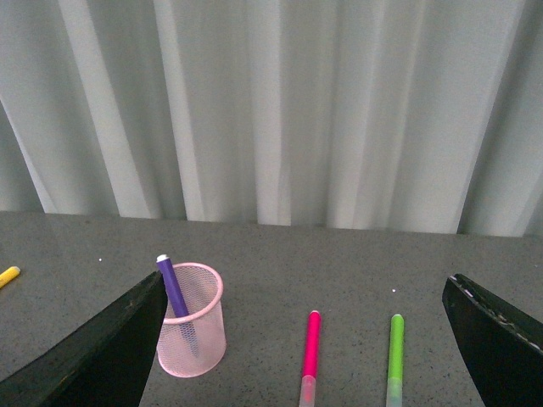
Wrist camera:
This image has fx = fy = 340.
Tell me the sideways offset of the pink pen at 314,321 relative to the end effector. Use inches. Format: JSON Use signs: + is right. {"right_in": 1.8}
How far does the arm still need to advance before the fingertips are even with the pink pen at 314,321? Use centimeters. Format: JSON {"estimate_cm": 22.7}
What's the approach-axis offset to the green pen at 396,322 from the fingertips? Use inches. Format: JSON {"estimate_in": 8.7}
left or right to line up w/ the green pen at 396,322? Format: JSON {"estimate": "right"}
